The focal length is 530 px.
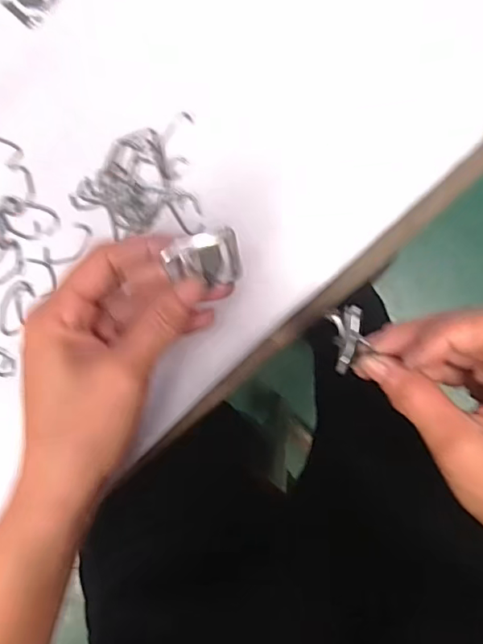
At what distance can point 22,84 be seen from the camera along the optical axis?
0.340 meters

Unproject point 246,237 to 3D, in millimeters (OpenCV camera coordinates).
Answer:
(3, -51, 327)

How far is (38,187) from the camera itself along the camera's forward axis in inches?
13.32

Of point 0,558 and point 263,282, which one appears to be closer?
point 0,558

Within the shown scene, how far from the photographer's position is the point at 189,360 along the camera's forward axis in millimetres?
321

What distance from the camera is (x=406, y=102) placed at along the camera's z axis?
0.321 m

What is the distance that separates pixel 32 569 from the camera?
8.94 inches

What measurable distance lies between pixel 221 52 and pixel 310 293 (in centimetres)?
15.4

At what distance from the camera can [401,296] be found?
3.544 feet

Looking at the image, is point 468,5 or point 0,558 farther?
point 468,5

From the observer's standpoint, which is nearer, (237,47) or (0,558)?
(0,558)

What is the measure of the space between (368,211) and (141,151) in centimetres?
14.2

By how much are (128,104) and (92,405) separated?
20.2 cm

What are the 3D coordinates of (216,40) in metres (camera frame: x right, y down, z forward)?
(-0.016, -0.168, 0.327)

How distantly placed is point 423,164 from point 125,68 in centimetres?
18.8

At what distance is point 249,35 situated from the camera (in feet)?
1.071

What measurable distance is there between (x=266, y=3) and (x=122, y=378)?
24.6 centimetres

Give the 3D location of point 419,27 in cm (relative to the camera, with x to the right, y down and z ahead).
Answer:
(10.1, -16.8, 31.7)

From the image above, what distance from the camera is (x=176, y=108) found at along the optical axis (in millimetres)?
328

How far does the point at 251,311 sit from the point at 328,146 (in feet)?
0.359

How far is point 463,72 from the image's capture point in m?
0.313
